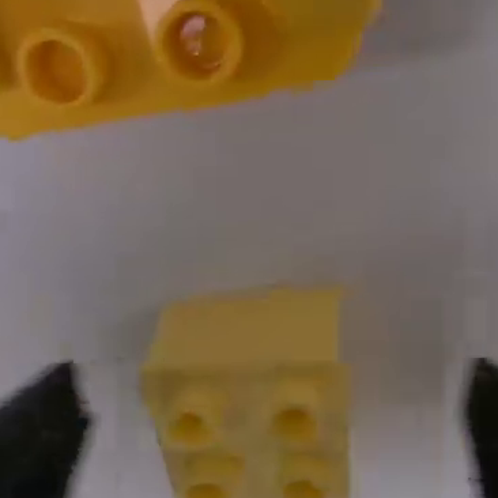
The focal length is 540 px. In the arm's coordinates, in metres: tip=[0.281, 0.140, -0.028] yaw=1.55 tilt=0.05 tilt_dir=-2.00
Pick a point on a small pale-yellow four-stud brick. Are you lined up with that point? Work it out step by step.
Small pale-yellow four-stud brick: pixel (249, 408)
Spot straight below the gripper: (275, 391)
Gap right in the picture ~ -0.003 m
Gap up in the picture ~ 0.008 m (measured in the arm's xy plane; from this camera angle, the point appears below the landing spot)
Picture right, in the arm's axes = (cos(yaw), sin(yaw)) = (cos(1.55), sin(1.55)) = (0.021, 1.000)
Picture up, in the arm's axes = (-sin(yaw), cos(yaw)) = (-1.000, 0.021)
Move = gap right * picture right + gap up * picture up = -0.003 * (0.021, 1.000) + 0.008 * (-1.000, 0.021) = (-0.008, -0.003) m
New position = tip + move = (0.281, 0.140) + (-0.008, -0.003) = (0.273, 0.137) m
Distance to move = sqrt((-0.008)**2 + (-0.003)**2) = 0.009 m
Lined up (within 0.02 m)? 0.009 < 0.02, so yes
